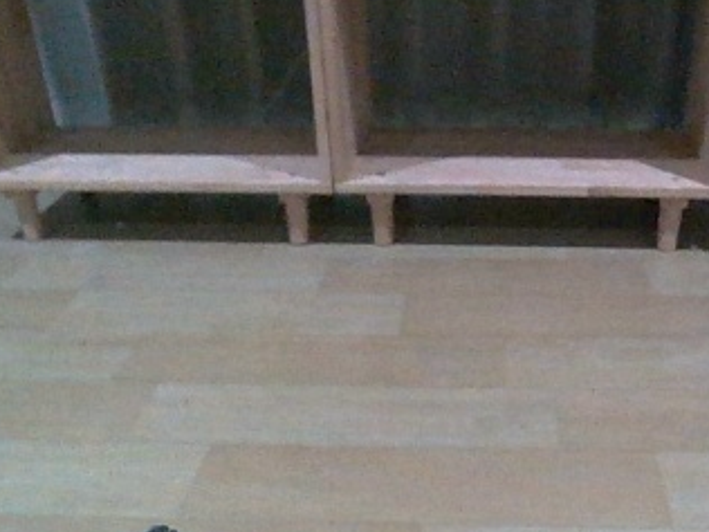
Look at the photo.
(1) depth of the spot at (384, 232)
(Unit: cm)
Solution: Roughly 144.2 cm
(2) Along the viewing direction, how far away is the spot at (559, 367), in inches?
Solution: Roughly 42.3 in
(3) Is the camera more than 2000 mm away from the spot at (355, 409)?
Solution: Nope
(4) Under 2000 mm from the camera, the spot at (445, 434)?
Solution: Yep
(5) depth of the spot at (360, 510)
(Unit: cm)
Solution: Roughly 87.7 cm
